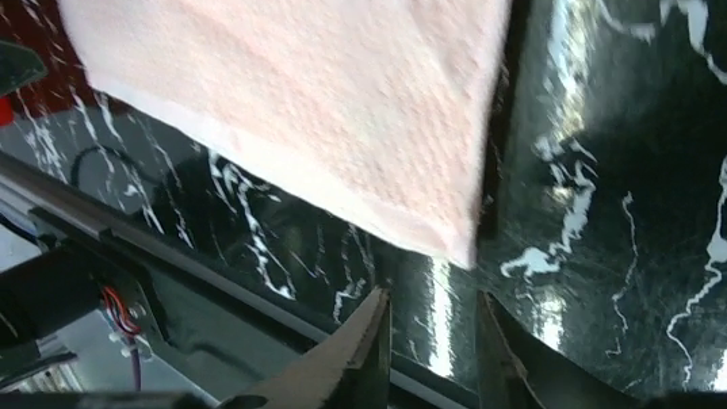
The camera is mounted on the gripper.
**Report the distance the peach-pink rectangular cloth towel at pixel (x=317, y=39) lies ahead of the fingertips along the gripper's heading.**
88 millimeters

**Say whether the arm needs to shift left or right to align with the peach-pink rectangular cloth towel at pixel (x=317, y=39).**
Left

